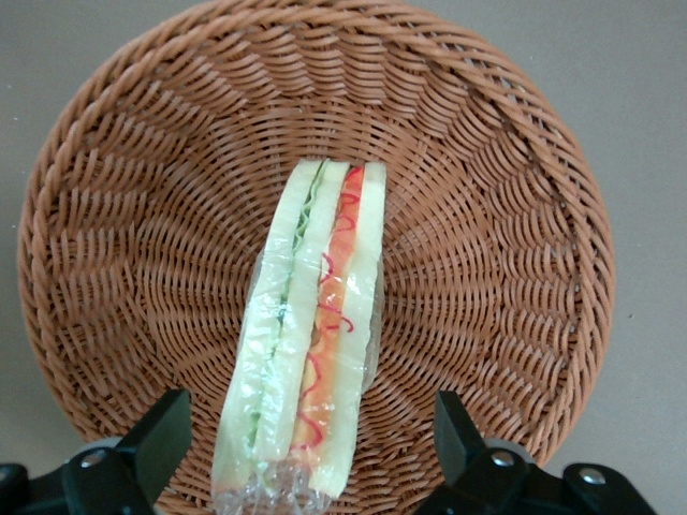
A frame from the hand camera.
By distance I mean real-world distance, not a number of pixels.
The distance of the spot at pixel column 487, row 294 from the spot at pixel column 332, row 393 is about 5.1 inches.
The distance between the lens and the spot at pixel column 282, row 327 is 6.2 inches.
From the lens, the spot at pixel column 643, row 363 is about 10.3 inches away.
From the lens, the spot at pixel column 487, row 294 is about 9.5 inches away.
